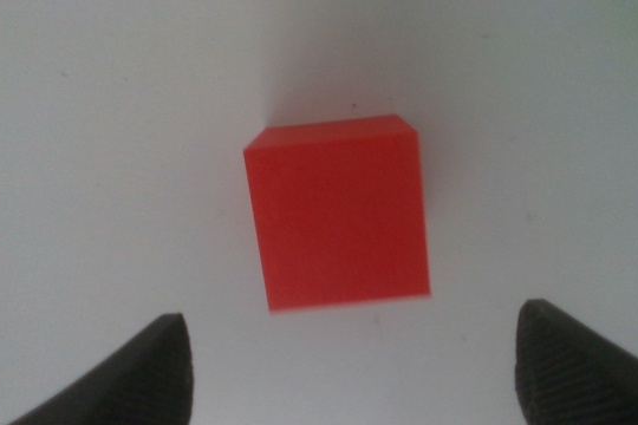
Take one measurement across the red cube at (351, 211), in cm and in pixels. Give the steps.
Physical size: about 4.6 cm
Edge pixels: (254, 222), (423, 204)
Size in pixels = sqrt((423 - 254)^2 + (222 - 204)^2) = 170 px
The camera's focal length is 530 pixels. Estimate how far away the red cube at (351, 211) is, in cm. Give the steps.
Distance from the camera = focal length * physical size / size in pixels = 530 * 4.6 / 170 = 14.3 cm
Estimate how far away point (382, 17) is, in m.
0.18
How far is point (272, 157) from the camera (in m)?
0.14
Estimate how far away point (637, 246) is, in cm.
20.2
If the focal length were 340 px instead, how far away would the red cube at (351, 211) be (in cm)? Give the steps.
Distance from the camera = focal length * physical size / size in pixels = 340 * 4.6 / 170 = 9.2 cm
